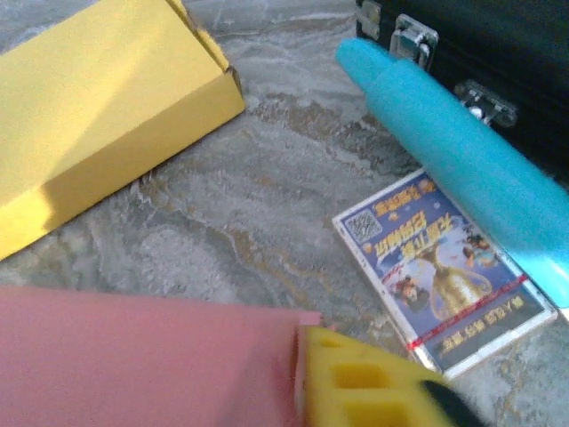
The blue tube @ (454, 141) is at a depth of 6.2 inches.
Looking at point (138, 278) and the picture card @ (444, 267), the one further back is point (138, 278).
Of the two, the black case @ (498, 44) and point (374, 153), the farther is point (374, 153).
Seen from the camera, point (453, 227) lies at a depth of 6.6 inches.
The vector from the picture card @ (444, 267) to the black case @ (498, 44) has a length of 4.1 inches.
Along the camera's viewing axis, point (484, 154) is 6.0 inches out.
